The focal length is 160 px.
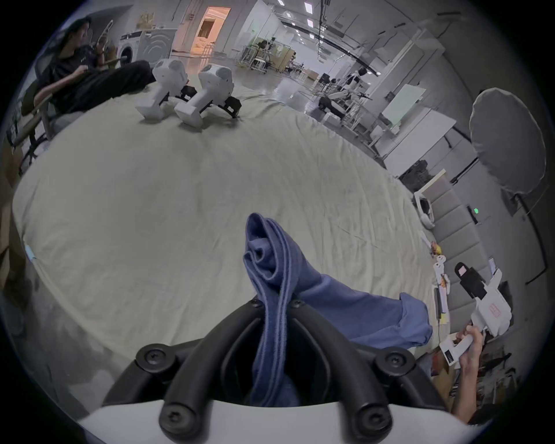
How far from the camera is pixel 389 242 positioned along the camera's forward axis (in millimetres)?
471

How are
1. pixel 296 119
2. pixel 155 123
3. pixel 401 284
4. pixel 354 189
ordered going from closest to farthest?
pixel 155 123 → pixel 401 284 → pixel 354 189 → pixel 296 119

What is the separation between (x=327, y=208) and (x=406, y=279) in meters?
0.388

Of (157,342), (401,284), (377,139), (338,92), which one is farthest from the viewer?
(377,139)

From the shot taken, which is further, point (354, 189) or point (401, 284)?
point (354, 189)

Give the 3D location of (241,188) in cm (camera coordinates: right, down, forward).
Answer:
(-7.2, -7.0, 31.8)

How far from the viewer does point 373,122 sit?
3700 millimetres

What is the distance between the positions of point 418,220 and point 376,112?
5.072 m

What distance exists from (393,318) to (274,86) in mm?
4581

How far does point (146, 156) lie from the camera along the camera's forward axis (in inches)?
10.05

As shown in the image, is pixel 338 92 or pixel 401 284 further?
pixel 338 92

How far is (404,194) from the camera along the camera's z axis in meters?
0.908

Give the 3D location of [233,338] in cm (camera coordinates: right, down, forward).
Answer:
(-2.0, 5.2, 6.0)

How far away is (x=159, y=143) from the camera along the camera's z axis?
28.6 cm

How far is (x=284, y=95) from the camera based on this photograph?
9.751 feet

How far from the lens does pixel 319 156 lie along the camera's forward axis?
1.785 ft

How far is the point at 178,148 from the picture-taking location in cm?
30.1

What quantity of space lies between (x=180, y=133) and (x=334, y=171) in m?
0.491

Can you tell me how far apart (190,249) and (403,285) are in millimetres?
589

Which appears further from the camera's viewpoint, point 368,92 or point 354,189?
point 368,92

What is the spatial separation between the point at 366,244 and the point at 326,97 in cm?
408.7

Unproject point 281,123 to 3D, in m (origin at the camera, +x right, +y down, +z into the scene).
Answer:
(0.016, -0.394, 0.576)

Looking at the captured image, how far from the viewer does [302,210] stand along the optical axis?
35.7 cm
